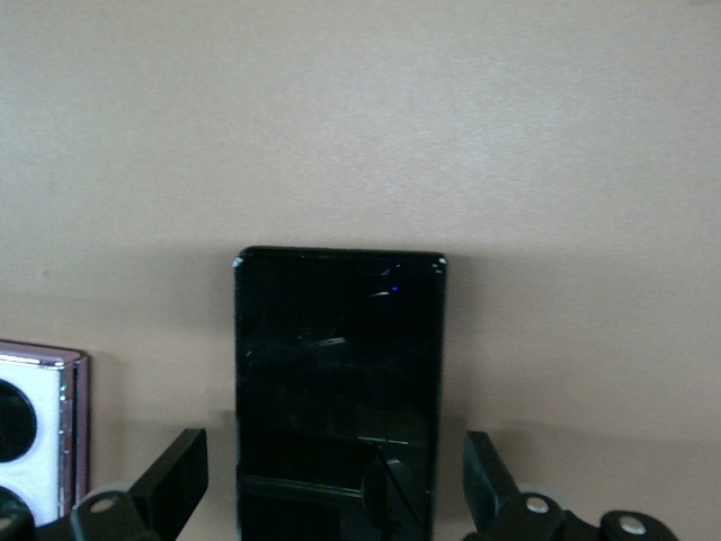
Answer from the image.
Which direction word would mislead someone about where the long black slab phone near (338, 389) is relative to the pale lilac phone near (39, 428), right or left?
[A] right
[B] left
B
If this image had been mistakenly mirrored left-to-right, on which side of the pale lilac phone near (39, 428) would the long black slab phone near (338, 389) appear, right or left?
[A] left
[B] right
A
